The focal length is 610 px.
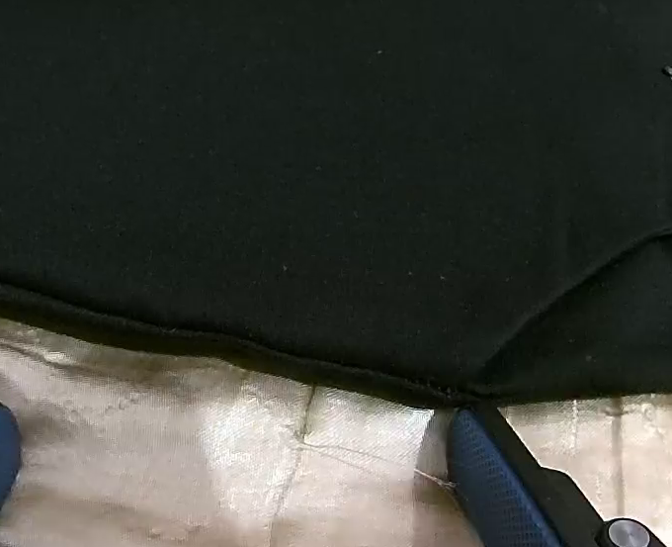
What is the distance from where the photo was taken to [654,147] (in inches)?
6.77

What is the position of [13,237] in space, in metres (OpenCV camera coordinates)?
(-0.071, -0.008, 0.122)

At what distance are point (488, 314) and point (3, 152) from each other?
12.6 cm

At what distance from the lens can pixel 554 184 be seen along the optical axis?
15.3 centimetres

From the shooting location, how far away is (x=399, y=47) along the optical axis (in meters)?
0.189

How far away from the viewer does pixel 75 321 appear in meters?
0.116

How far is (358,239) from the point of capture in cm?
13.4

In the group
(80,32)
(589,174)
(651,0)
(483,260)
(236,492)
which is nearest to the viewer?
(236,492)

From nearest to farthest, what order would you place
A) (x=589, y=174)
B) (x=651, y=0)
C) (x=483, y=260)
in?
(x=483, y=260), (x=589, y=174), (x=651, y=0)

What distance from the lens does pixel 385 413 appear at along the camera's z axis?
0.118 metres

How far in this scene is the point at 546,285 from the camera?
13.0 cm

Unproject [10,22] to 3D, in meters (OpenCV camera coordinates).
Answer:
(-0.118, -0.094, 0.187)

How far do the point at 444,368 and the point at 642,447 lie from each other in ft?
0.169

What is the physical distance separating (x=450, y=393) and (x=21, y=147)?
0.122 meters

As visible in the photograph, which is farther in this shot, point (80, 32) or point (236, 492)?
point (80, 32)

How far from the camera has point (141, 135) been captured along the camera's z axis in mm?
150

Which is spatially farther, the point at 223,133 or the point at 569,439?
the point at 223,133

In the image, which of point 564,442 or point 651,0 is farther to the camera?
point 651,0

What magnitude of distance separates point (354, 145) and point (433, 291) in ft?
0.160

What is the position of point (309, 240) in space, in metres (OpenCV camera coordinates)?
(-0.006, -0.007, 0.132)

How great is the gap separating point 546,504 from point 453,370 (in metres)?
0.038

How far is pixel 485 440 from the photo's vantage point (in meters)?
0.102

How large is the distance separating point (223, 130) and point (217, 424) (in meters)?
0.079
